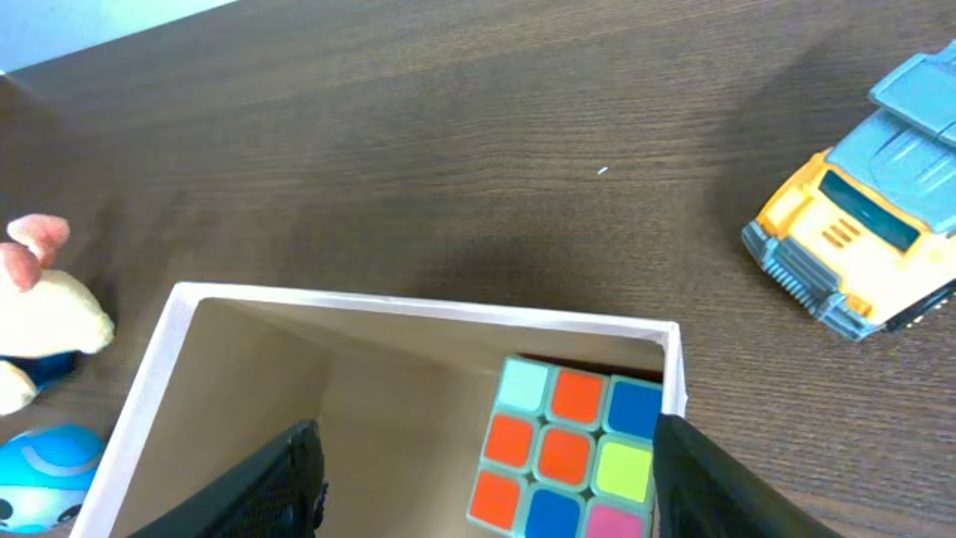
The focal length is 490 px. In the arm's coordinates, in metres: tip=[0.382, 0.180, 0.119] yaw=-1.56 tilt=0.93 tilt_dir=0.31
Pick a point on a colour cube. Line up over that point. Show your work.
Colour cube: pixel (565, 468)
Spot straight below the gripper: (556, 465)
Offset right in the picture ≈ 0.003 m
Offset up in the picture ≈ -0.001 m
Picture right, in the arm's axes = (cos(yaw), sin(yaw)) = (cos(-1.56), sin(-1.56)) = (0.011, -1.000)
Picture up, in the arm's axes = (-sin(yaw), cos(yaw)) = (1.000, 0.011)
Move = offset right × picture right + offset up × picture up = 0.003 × (0.011, -1.000) + (-0.001) × (1.000, 0.011) = (-0.001, -0.003) m
Goal = tip + move = (0.382, 0.180) + (-0.001, -0.003) = (0.381, 0.177) m
Length of the move = √((-0.001)² + (-0.003)²) = 0.003 m
Lined up before moving (within 0.02 m)? 0.003 < 0.02, so yes
